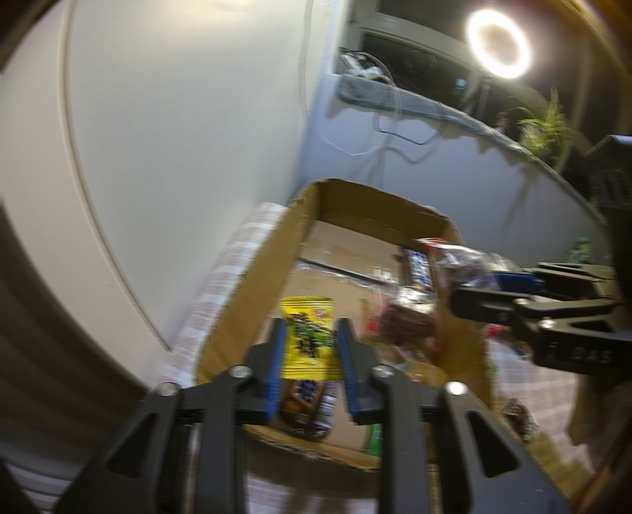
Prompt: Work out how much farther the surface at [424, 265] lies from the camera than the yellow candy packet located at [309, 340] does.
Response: The surface at [424, 265] sits deeper in the scene than the yellow candy packet located at [309, 340], by 12.6 centimeters.

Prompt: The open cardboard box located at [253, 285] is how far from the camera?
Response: The camera is separated from the open cardboard box located at [253, 285] by 16.2 centimeters.

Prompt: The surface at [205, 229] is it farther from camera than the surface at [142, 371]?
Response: Yes.

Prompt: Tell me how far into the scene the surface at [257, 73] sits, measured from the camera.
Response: The surface at [257, 73] sits 19.8 centimeters from the camera.

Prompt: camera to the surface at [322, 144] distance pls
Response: The depth of the surface at [322, 144] is 62.9 centimeters.

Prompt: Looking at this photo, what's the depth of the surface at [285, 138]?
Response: As far as I can tell, the surface at [285, 138] is 38.9 centimeters from the camera.

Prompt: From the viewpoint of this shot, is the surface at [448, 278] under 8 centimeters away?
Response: No.

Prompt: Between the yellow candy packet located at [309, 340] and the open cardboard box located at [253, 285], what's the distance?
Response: The actual distance between the yellow candy packet located at [309, 340] and the open cardboard box located at [253, 285] is close to 6.5 centimeters.

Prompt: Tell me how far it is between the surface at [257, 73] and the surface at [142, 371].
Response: Straight-line distance, the surface at [257, 73] to the surface at [142, 371]: 29.3 centimeters.

